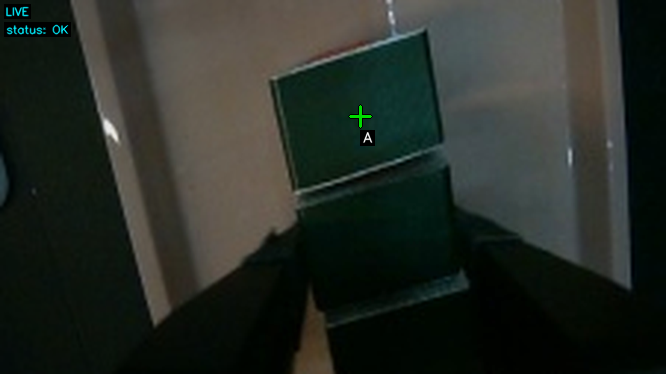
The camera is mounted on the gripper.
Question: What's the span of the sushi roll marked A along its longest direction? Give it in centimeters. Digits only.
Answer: 3.7

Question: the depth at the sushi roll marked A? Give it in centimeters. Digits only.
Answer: 10.9

